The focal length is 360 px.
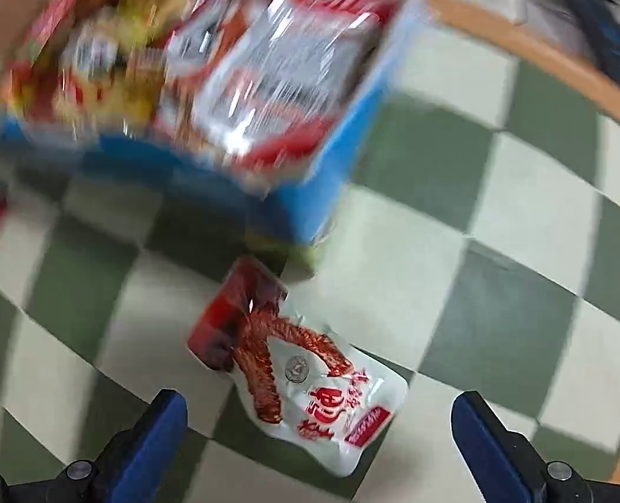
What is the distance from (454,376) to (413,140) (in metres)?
0.113

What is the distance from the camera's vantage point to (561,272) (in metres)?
0.148

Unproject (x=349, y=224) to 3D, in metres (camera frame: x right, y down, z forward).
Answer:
(0.017, -0.012, 0.161)

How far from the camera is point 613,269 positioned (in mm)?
146

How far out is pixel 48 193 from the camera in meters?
0.179

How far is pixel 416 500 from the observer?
13.0 cm

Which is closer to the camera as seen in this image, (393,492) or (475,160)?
(393,492)

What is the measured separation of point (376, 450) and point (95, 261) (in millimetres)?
166

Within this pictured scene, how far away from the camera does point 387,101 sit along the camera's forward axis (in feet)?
0.571

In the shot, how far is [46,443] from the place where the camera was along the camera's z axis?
14.7cm

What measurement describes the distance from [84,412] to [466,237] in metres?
0.211

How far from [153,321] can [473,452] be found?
143 millimetres

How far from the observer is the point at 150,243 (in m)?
0.166

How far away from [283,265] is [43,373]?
0.152 meters

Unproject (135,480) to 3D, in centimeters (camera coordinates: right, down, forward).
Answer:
(-4.2, 5.2, 6.5)

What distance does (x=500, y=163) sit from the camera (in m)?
0.163

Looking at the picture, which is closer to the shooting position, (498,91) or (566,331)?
(566,331)

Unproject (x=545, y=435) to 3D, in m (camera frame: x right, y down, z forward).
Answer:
(0.114, 0.086, 0.131)

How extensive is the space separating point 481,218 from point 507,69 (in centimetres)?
10.7

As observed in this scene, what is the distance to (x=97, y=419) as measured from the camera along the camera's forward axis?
14.9 centimetres

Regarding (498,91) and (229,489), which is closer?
(229,489)
